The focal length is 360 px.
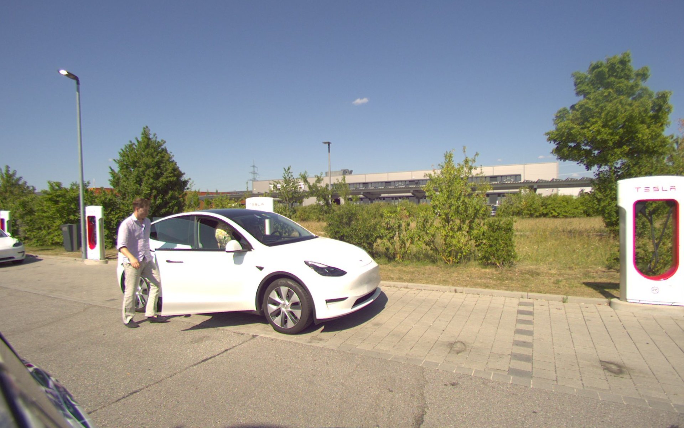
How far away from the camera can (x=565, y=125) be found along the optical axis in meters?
10.1

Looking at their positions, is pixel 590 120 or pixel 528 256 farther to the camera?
pixel 590 120

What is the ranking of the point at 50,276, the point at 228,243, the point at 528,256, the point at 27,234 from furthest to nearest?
the point at 27,234 > the point at 50,276 > the point at 528,256 > the point at 228,243

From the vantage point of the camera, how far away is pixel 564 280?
22.6 feet

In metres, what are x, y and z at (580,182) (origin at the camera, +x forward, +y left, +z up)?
(40.76, -28.02, 3.37)

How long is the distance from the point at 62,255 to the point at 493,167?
2560 inches

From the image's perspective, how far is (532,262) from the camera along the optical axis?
8.36m

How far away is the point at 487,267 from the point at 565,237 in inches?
219

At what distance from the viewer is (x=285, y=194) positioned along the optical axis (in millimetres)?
33475

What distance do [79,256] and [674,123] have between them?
62.9 feet

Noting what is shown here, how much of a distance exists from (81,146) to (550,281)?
46.4 feet

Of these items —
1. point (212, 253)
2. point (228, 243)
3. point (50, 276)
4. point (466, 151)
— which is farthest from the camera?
point (50, 276)

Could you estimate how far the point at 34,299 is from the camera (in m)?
7.03

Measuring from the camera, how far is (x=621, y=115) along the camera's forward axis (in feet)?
29.6

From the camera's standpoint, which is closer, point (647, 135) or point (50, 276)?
point (647, 135)

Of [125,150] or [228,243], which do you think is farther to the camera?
[125,150]

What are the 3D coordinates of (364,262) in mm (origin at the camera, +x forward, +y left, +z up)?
(5025, -397, -686)

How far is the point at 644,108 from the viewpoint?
28.9ft

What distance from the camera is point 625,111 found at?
29.6 ft

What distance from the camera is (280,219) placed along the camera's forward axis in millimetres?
6261

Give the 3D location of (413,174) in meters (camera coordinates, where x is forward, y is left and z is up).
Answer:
(71.08, -15.45, 7.39)

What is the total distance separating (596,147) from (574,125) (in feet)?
2.97

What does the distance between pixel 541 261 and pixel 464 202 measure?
2.45 metres
